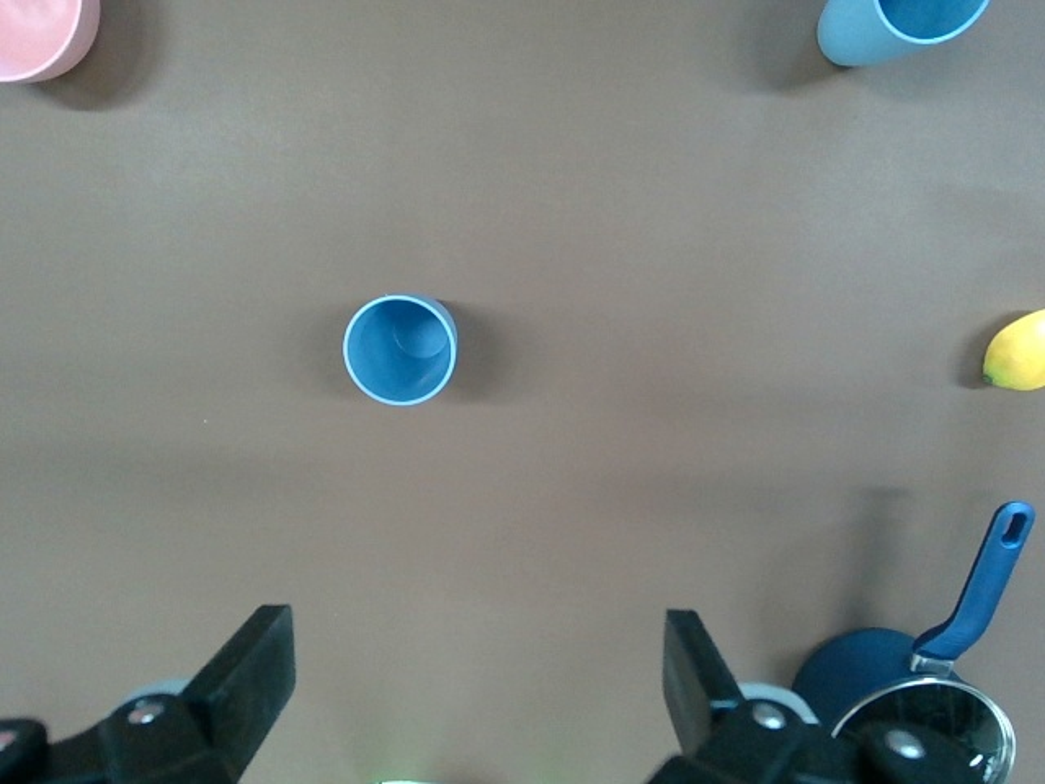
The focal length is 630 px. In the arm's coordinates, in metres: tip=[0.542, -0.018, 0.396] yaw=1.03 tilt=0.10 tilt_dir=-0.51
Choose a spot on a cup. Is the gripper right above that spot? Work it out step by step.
Cup: pixel (400, 338)
Going straight down, the gripper lands at: (508, 366)
Gap right in the image ≈ -0.092 m
Gap up in the image ≈ 0.027 m
Image right, in the arm's axes = (cos(yaw), sin(yaw)) = (cos(1.03), sin(1.03)) = (0.515, 0.857)
Image up, in the arm's axes = (-sin(yaw), cos(yaw)) = (-0.857, 0.515)
Move = gap right × image right + gap up × image up = -0.092 × (0.515, 0.857) + 0.027 × (-0.857, 0.515) = (-0.071, -0.065) m
Goal = tip + move = (0.542, -0.018) + (-0.071, -0.065) = (0.471, -0.083) m
Length of the move = √((-0.071)² + (-0.065)²) = 0.096 m
Lined up (within 0.02 m)? 0.096 ≥ 0.02, so no
